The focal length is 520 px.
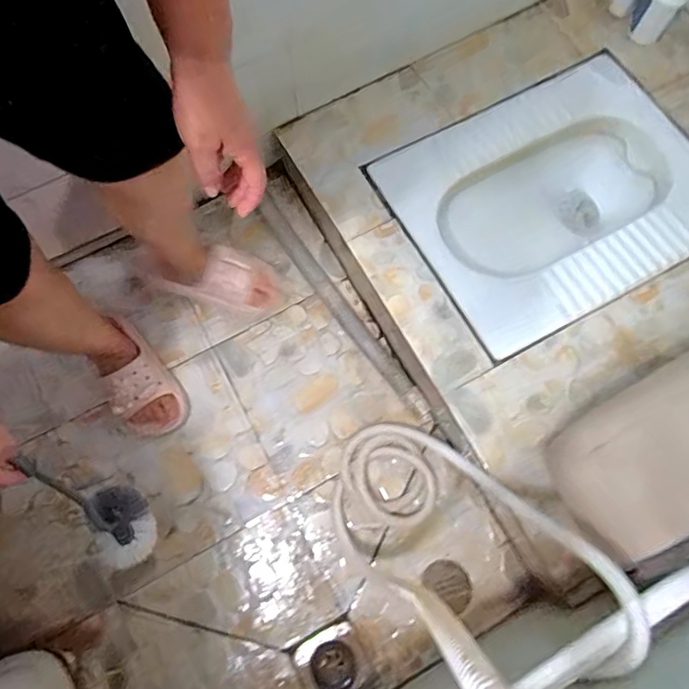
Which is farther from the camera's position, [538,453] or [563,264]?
[563,264]

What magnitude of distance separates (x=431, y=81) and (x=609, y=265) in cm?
46.2

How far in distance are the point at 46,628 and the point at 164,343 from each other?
1.521 feet

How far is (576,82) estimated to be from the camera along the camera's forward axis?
95.1 centimetres

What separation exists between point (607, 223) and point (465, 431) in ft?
1.824

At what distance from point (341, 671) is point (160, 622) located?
280 mm

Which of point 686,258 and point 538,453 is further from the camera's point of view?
point 686,258

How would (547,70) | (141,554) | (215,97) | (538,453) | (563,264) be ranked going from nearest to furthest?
(215,97) < (141,554) < (538,453) < (563,264) < (547,70)

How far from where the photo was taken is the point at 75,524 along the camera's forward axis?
2.726 ft

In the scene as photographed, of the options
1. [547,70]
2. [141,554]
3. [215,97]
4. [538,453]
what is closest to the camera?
[215,97]

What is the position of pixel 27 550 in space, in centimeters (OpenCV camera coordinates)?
(-49.9, 32.2, 81.2)

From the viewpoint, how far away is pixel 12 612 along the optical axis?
0.778m

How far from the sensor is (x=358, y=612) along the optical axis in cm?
81.2

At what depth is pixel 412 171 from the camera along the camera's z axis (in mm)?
910

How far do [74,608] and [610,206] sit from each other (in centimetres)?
115.7

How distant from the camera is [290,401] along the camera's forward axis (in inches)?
35.14

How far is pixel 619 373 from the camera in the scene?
789 millimetres

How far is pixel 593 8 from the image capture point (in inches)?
38.36

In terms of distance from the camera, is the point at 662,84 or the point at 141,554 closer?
the point at 141,554

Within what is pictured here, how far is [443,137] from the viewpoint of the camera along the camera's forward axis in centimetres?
92.5

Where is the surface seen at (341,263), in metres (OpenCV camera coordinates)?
(-0.007, -0.151, 0.955)

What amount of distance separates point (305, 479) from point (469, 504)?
0.885 ft

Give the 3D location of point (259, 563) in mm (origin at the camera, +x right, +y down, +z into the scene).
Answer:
(-135, 342, 828)
